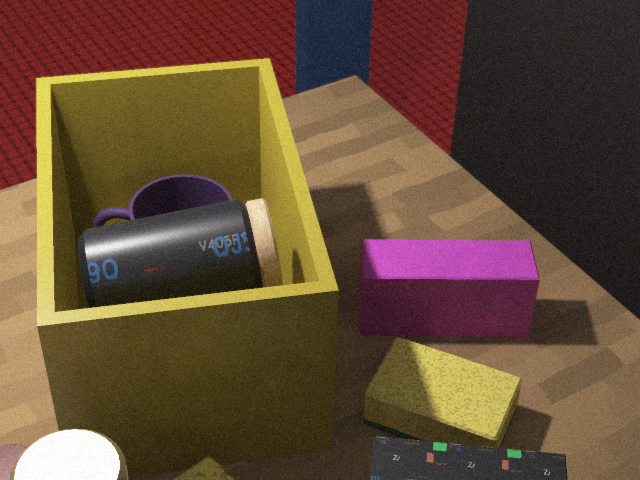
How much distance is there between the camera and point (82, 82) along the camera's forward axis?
0.945 metres

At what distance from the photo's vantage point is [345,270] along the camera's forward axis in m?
1.023

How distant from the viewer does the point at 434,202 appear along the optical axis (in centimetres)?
110.0

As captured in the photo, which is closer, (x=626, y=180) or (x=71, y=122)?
(x=71, y=122)

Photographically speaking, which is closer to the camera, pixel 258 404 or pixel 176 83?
pixel 258 404

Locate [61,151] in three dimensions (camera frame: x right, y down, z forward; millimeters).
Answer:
(-228, -78, 986)

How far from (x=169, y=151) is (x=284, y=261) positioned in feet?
0.523

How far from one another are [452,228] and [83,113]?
36.2 cm

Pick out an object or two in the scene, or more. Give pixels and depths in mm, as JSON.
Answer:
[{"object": "block", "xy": [446, 288], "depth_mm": 922}, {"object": "jar", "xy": [180, 254], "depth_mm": 798}]

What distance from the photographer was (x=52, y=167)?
86.0 centimetres

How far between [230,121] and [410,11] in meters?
2.257

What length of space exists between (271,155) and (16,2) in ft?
7.987

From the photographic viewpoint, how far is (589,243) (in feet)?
4.184

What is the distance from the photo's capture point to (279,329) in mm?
769

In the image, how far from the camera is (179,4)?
3.170 meters

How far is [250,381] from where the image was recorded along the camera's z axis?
2.617ft

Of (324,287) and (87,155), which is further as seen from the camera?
(87,155)

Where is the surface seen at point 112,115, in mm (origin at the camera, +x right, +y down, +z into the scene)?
(-181, -108, 971)
